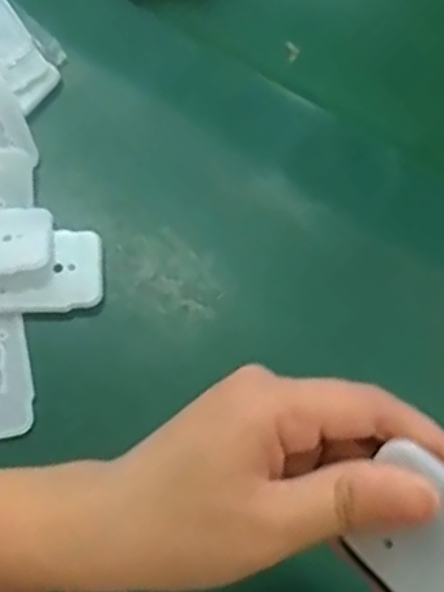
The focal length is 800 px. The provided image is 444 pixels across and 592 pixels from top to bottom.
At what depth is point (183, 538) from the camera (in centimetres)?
24.5

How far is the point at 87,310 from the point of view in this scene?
416 millimetres

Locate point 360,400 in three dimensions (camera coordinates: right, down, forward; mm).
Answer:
(43, 33, 258)

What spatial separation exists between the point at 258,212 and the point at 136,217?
2.60 inches

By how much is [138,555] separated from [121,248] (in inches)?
8.30

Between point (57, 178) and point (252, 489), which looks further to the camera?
point (57, 178)

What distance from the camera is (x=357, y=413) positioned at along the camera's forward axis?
0.843ft

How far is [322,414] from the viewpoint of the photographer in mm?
255

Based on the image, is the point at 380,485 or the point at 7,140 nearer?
the point at 380,485

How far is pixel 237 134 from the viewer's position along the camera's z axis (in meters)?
0.45

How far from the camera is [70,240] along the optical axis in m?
0.42

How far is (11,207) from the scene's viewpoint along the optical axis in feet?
1.40

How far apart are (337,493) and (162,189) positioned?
0.773 feet

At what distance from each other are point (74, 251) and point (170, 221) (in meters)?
0.06

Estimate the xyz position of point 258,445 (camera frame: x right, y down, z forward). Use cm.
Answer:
(1.1, 4.5, 24.9)

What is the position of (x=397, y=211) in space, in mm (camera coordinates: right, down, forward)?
(93, -45, 433)

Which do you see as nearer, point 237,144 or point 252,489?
point 252,489

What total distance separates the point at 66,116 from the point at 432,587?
31.8 cm

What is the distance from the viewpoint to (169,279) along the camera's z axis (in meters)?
0.42

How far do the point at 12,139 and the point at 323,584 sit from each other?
276 millimetres

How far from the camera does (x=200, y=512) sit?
24.4 centimetres
